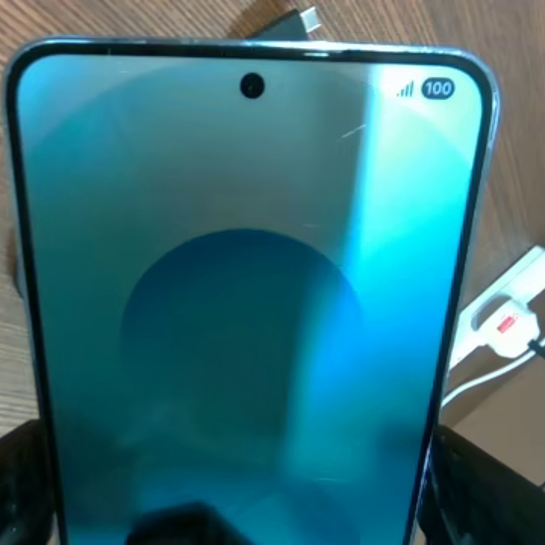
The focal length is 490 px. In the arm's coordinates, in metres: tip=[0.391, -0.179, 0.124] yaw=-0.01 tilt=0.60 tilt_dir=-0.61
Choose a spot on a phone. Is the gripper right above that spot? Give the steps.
Phone: at (250, 173)
Going straight down, the gripper lands at: (235, 447)
Error right in the picture ≈ 0.009 m
Error up in the picture ≈ 0.052 m
Picture right, in the arm's axes = (cos(yaw), sin(yaw)) = (cos(-0.01), sin(-0.01)) = (1.000, -0.010)
Picture up, in the arm's axes = (-sin(yaw), cos(yaw)) = (0.010, 1.000)
Move = error right * picture right + error up * picture up = 0.009 * (1.000, -0.010) + 0.052 * (0.010, 1.000) = (0.010, 0.052) m
New position = tip + move = (0.391, -0.179) + (0.010, 0.052) = (0.401, -0.127) m
Length of the move = sqrt(0.010^2 + 0.052^2) = 0.053 m
Lined up (within 0.02 m)? 0.053 >= 0.02, so no
